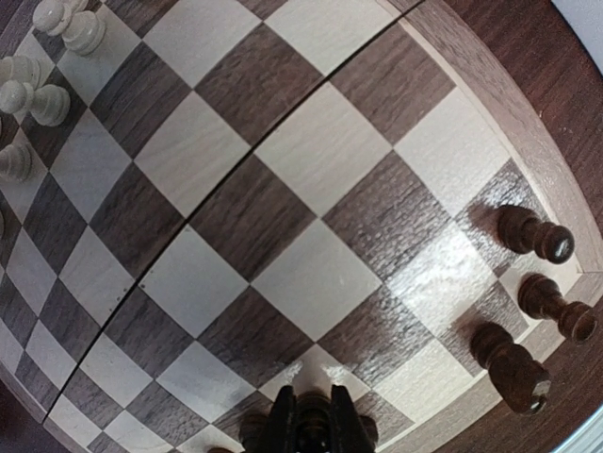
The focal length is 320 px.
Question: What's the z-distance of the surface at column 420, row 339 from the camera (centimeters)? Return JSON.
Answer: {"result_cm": 10.3}

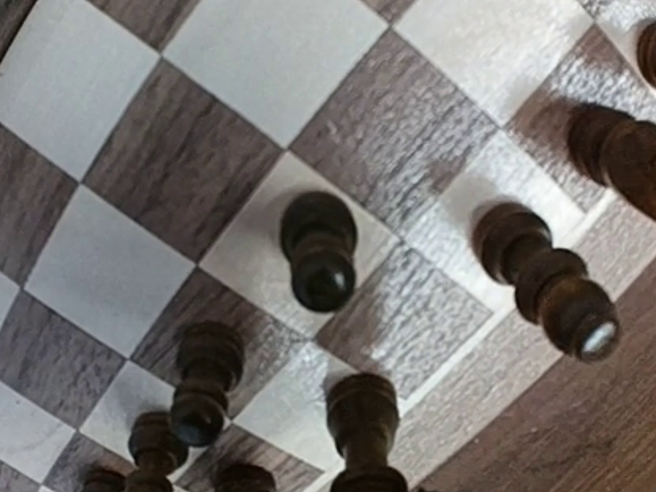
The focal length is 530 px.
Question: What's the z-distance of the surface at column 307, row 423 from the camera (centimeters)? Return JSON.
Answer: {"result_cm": 12.6}

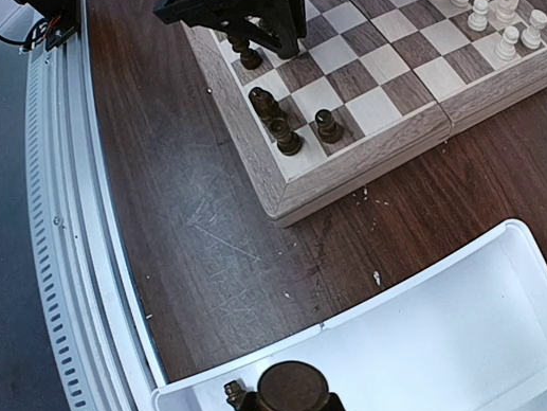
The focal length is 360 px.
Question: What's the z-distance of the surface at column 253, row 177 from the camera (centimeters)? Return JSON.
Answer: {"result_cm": 25.4}

